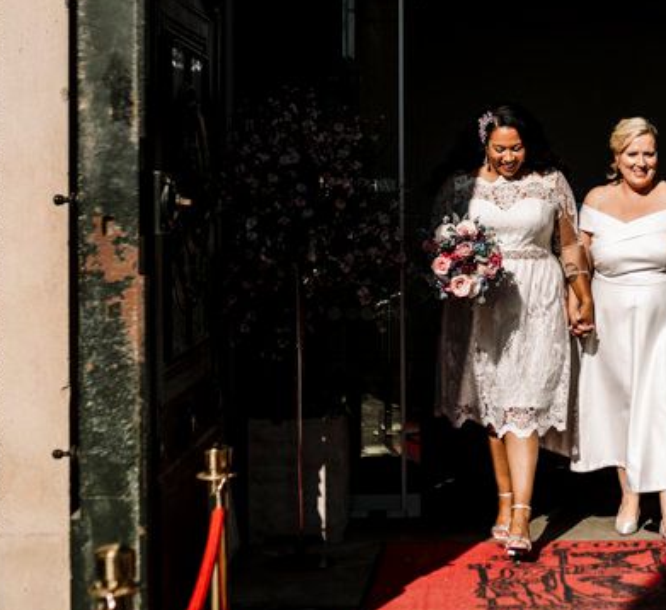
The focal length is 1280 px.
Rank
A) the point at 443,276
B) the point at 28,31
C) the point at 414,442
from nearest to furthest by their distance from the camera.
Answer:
the point at 28,31 < the point at 443,276 < the point at 414,442

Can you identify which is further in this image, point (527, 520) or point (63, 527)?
point (527, 520)

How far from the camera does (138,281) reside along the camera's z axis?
445 centimetres

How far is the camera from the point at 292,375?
733 cm

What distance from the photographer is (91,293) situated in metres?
4.44

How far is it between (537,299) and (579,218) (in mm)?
529

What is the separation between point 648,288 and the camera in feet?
21.5

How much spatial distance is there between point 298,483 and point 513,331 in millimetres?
1368

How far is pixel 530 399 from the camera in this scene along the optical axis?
21.7 feet

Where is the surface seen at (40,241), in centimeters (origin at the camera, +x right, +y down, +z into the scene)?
(-117, -26, 514)

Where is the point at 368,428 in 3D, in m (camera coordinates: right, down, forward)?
(0.22, 0.74, 7.74)

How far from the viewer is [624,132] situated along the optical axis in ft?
21.2

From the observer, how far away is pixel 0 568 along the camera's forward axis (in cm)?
526

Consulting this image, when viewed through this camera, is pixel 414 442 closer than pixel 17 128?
No

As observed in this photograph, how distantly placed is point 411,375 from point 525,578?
6.61 feet

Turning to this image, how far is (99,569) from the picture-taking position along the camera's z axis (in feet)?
10.5

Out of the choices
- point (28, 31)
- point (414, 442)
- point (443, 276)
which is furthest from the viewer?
point (414, 442)

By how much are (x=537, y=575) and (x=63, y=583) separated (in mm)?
2300

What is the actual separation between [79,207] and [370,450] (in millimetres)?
3702

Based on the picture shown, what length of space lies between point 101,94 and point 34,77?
80 centimetres

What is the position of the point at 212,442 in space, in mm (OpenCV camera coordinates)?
(-526, 595, 5618)

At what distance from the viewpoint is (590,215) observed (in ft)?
22.0

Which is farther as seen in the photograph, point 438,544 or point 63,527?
point 438,544
